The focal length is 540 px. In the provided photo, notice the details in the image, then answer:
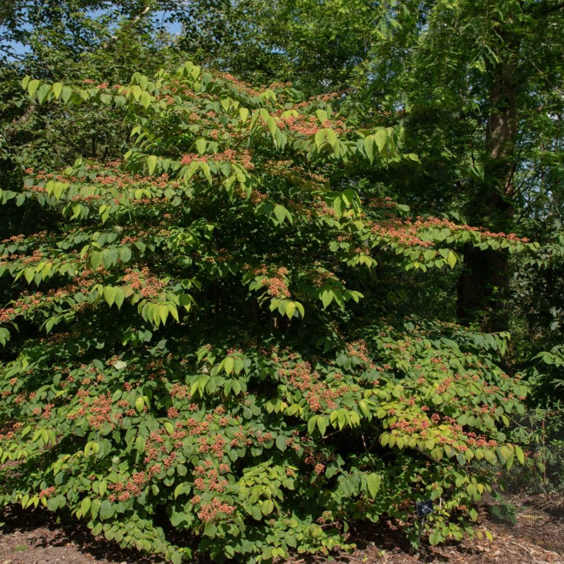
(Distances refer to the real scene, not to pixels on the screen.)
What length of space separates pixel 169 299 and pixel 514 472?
2659 mm

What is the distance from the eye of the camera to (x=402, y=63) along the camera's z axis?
180 inches

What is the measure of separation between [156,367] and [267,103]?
5.61ft

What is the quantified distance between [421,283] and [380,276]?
2.74ft

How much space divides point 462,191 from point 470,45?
1.20 meters

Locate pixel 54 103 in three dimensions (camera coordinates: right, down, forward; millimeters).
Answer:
(-2582, -2028, 6130)

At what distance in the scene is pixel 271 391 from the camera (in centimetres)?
327

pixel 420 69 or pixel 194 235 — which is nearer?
pixel 194 235

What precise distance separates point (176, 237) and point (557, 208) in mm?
3182

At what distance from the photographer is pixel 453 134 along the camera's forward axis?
488cm

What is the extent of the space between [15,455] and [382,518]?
237 cm

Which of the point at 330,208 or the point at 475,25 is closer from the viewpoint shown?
the point at 330,208

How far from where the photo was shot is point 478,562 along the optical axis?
322 cm

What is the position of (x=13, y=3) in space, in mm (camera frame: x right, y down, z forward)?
(-3140, -3257, 6308)

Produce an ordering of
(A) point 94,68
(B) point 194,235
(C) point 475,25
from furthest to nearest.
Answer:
(A) point 94,68, (C) point 475,25, (B) point 194,235

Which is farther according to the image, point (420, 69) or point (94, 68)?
point (94, 68)

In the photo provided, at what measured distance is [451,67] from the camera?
453cm

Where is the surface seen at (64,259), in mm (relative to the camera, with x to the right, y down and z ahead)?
(-1159, -117, 2875)

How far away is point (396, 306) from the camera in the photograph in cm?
391

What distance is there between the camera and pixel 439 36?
459 centimetres

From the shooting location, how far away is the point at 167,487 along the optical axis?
9.76 ft

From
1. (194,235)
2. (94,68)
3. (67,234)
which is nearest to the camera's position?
(194,235)

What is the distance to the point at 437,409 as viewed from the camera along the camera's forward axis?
119 inches
